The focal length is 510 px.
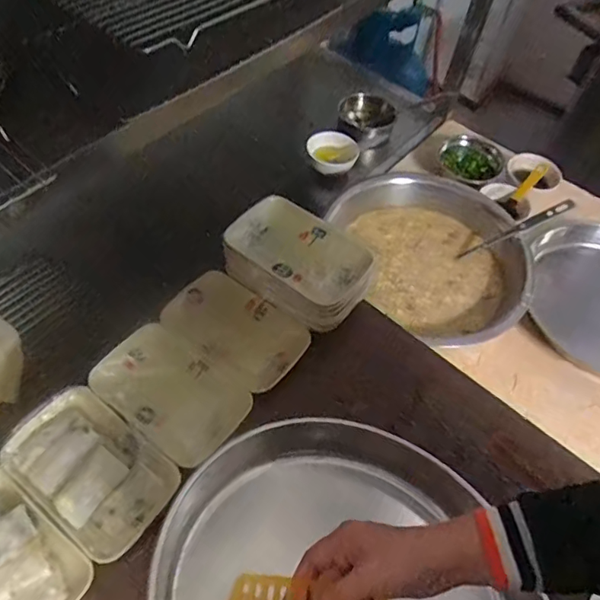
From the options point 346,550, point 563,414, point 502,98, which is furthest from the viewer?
point 502,98

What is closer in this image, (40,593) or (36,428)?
(40,593)

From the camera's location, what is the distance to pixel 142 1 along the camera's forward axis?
2.816ft

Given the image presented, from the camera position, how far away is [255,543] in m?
0.60

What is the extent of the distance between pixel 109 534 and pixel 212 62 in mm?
782

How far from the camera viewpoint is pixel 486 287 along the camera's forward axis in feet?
2.89

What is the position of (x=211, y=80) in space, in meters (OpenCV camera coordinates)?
(-0.166, -0.411, 0.949)

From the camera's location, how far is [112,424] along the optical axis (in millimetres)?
588

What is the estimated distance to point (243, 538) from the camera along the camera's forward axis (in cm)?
60.3

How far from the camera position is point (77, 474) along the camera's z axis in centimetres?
55.1

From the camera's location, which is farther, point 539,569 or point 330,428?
point 330,428

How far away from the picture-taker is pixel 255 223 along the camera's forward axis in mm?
707

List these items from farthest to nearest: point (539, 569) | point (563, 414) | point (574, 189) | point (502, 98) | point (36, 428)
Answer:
point (502, 98) → point (574, 189) → point (563, 414) → point (36, 428) → point (539, 569)

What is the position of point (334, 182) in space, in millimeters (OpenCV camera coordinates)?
(75, -254, 1095)

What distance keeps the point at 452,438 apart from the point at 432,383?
0.08 m

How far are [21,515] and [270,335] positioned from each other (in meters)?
0.34

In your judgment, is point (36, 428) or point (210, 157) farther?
point (210, 157)

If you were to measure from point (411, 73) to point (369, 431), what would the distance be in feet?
4.20

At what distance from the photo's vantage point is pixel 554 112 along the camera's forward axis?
1753 millimetres

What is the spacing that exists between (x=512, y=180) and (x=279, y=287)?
635mm

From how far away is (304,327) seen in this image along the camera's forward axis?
688 mm

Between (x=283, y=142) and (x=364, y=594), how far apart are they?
2.801 feet

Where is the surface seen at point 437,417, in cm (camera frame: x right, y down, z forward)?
(17.8, 15.3, 65.8)
